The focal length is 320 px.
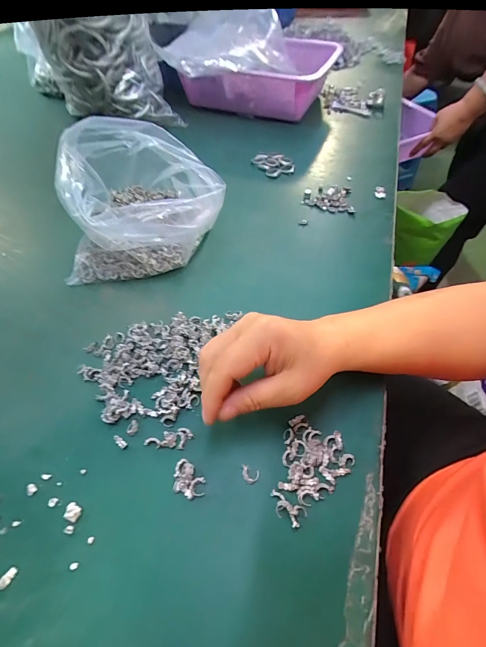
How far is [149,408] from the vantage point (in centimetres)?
27.7

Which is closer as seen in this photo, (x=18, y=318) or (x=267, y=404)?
(x=267, y=404)

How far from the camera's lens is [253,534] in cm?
22.3

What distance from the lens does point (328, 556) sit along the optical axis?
0.704 ft

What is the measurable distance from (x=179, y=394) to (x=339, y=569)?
17.2 centimetres

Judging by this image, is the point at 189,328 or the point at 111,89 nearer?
the point at 189,328

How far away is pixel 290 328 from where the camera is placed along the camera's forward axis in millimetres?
225

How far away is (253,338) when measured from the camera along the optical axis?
217 mm

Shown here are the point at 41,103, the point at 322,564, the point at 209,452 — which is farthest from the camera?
the point at 41,103

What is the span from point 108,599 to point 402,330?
280 mm

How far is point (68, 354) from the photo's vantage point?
0.311 m

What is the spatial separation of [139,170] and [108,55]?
287 mm

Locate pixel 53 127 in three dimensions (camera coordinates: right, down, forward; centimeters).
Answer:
(-44.7, -46.2, 75.0)

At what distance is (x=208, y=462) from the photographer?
0.249m

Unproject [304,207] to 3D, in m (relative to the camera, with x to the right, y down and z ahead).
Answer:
(0.087, -0.164, 0.451)

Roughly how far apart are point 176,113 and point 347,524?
69.7cm

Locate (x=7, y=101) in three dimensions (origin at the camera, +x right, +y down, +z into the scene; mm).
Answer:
(-529, -500, 715)

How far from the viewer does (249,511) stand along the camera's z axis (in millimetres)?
230

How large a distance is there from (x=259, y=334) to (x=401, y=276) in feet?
1.556

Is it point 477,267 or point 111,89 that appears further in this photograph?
point 477,267

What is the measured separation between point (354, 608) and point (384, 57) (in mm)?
901

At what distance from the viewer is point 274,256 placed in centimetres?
40.2

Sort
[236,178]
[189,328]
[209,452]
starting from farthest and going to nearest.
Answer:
[236,178], [189,328], [209,452]
